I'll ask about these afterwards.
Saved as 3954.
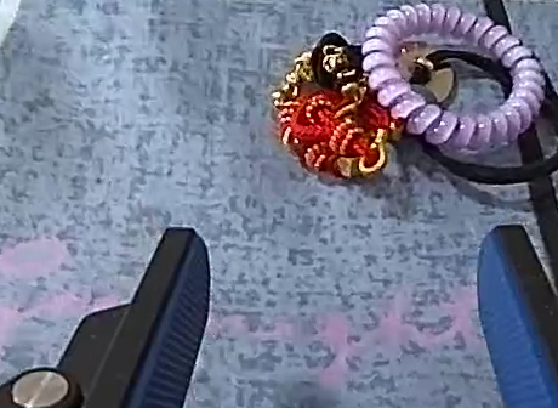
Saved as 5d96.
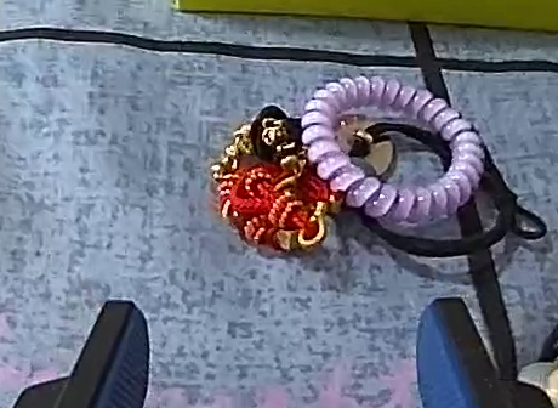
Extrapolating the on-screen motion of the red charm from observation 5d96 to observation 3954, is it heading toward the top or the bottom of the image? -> the top
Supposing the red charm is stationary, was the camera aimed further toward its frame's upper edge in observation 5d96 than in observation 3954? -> yes
